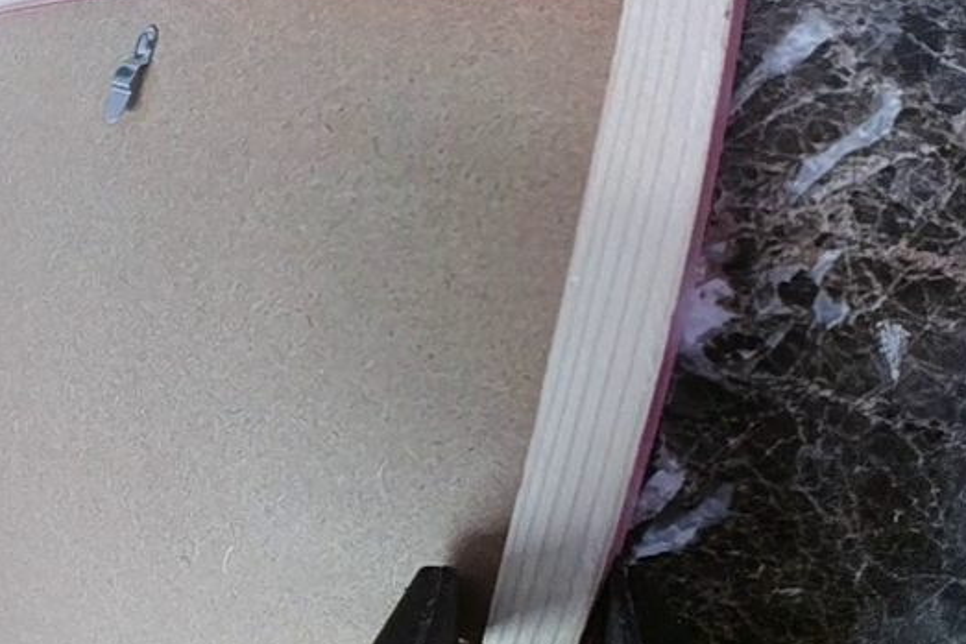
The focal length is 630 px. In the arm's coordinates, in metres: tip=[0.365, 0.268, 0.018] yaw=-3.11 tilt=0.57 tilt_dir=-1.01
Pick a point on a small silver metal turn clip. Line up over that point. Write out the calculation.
Small silver metal turn clip: at (128, 78)
Spot straight below the gripper: (530, 593)
Gap right in the picture ≈ -0.107 m
Gap up in the picture ≈ 0.103 m
Picture right, in the arm's axes = (cos(yaw), sin(yaw)) = (cos(-3.11), sin(-3.11)) = (-1.000, -0.032)
Picture up, in the arm's axes = (-sin(yaw), cos(yaw)) = (0.032, -1.000)
Move = gap right × picture right + gap up × picture up = -0.107 × (-1.000, -0.032) + 0.103 × (0.032, -1.000) = (0.110, -0.100) m
New position = tip + move = (0.365, 0.268) + (0.110, -0.100) = (0.475, 0.168) m
Length of the move = √(0.110² + (-0.100)²) = 0.149 m
Lined up already (within 0.02 m)? 0.149 ≥ 0.02, so no
